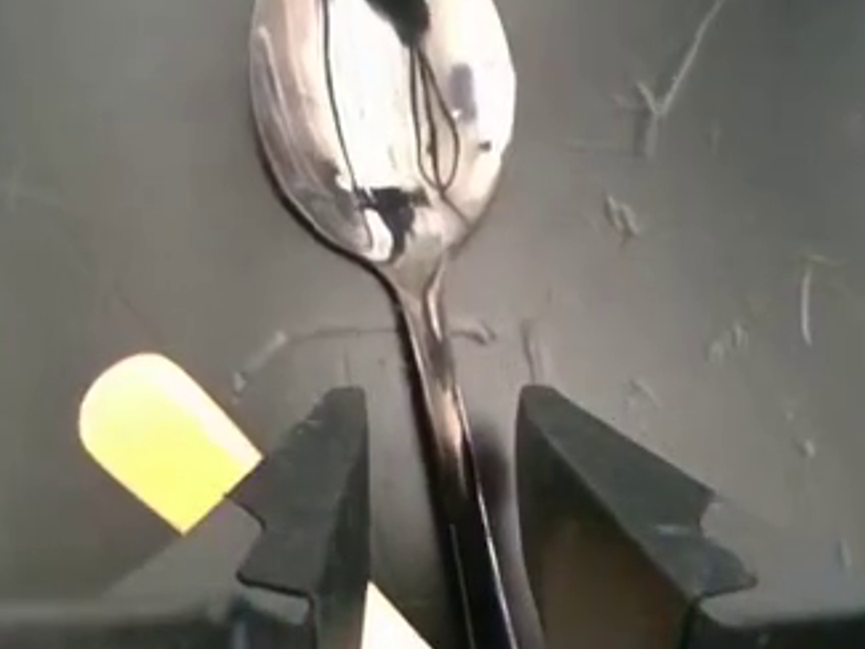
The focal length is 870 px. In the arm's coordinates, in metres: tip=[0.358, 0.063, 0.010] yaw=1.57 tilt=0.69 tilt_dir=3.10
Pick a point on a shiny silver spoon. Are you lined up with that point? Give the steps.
Shiny silver spoon: pixel (389, 49)
Spot straight below the gripper: (426, 465)
Offset right in the picture ≈ -0.005 m
Offset up in the picture ≈ 0.060 m
Picture right, in the arm's axes = (cos(yaw), sin(yaw)) = (cos(1.57), sin(1.57)) = (0.001, 1.000)
Picture up, in the arm's axes = (-sin(yaw), cos(yaw)) = (-1.000, 0.001)
Move = offset right × picture right + offset up × picture up = -0.005 × (0.001, 1.000) + 0.060 × (-1.000, 0.001) = (-0.060, -0.005) m
Target = tip + move = (0.358, 0.063) + (-0.060, -0.005) = (0.298, 0.058) m
Distance to move = √((-0.060)² + (-0.005)²) = 0.060 m
Lined up (within 0.02 m)? 0.060 ≥ 0.02, so no
